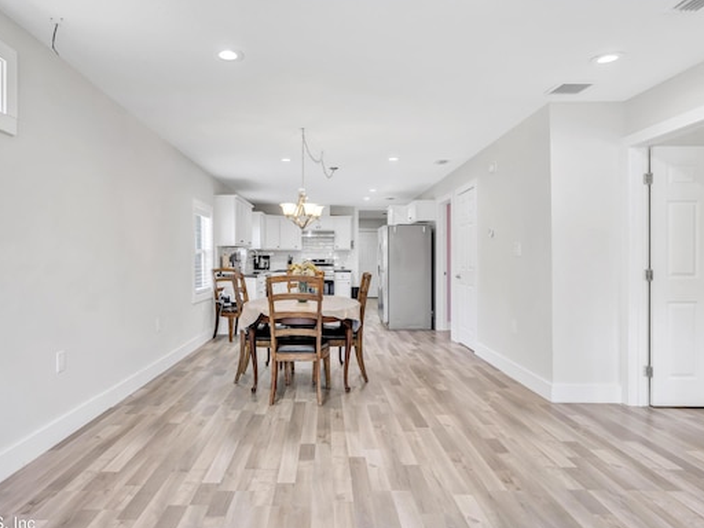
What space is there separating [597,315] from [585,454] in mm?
1346

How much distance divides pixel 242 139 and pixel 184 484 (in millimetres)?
3241

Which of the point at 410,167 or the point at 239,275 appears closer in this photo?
the point at 239,275

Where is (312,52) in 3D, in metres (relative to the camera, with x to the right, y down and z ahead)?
(-0.24, -1.27, 2.46)

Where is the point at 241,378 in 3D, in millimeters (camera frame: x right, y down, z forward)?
(-1073, 1102, 3949)

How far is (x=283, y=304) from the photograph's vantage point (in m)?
3.88

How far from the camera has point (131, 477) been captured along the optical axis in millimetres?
2091

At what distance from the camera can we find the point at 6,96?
2.00 meters

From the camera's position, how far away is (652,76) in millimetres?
2993

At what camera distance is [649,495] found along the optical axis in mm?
2124

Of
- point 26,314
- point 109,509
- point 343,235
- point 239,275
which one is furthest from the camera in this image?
point 343,235

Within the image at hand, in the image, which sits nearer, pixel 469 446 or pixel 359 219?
pixel 469 446

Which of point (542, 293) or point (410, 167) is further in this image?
point (410, 167)

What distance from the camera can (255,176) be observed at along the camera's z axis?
611cm

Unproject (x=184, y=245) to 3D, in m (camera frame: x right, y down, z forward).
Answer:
(-2.00, -0.22, 4.82)

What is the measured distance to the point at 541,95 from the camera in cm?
330

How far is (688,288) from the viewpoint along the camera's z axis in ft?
11.1

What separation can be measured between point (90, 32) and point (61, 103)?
56cm

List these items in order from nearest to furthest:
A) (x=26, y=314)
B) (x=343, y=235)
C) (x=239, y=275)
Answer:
(x=26, y=314), (x=239, y=275), (x=343, y=235)

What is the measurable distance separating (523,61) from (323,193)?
5.30 meters

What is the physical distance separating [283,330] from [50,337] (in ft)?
5.15

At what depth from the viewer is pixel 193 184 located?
513 cm

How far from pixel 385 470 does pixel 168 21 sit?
263 cm
